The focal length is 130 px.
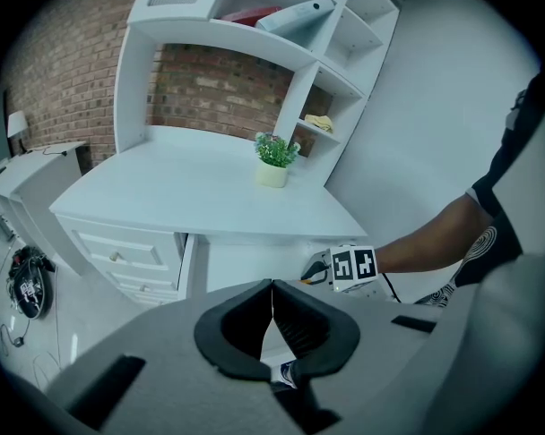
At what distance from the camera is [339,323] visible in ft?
0.153

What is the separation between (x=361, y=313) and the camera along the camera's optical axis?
50 millimetres

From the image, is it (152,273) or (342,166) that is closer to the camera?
(152,273)

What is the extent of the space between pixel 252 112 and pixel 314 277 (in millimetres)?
839

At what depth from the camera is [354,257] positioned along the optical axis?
0.208 meters

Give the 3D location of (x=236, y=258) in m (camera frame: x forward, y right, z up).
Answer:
(0.374, -0.104, -0.118)

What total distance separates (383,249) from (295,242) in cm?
27.5

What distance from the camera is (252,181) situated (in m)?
0.476

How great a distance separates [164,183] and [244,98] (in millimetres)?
625

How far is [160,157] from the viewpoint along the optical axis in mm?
401

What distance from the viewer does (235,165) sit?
0.538 m

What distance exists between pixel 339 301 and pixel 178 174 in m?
0.483

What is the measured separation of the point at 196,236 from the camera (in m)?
0.308

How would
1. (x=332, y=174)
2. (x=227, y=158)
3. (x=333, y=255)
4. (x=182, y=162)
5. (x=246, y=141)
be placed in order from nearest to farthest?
(x=333, y=255) < (x=182, y=162) < (x=227, y=158) < (x=246, y=141) < (x=332, y=174)

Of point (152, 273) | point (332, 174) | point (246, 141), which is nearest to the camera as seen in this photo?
point (152, 273)

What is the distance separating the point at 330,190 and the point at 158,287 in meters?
1.248

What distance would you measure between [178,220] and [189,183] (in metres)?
0.149

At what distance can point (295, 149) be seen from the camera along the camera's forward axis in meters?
0.488

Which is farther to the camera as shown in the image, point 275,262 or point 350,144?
point 350,144

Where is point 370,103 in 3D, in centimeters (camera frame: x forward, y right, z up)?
(66.8, 71.4, 82.2)

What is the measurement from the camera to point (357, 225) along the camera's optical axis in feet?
1.670

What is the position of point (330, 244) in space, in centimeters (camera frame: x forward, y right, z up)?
(50.7, 22.8, -10.9)

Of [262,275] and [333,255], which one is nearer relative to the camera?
[333,255]
